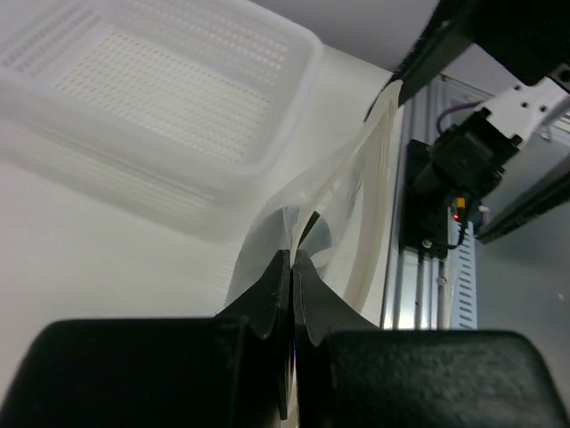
1. Which is the more faraway one, point <422, 398> or point <433, 220>?
a. point <433, 220>
b. point <422, 398>
a
2. Looking at this photo, would you say point <452, 297> is nearer to the camera than point <106, 283>?
a. No
b. Yes
a
3. How long would a straight line from point <88, 34> to point <121, 78> be?
a. 0.26 m
b. 0.15 m
c. 0.08 m
c
4. If I'm looking through this camera, how far away is point <121, 78>?
a. 0.48 m
b. 1.68 m
c. 3.14 m
d. 0.89 m
a
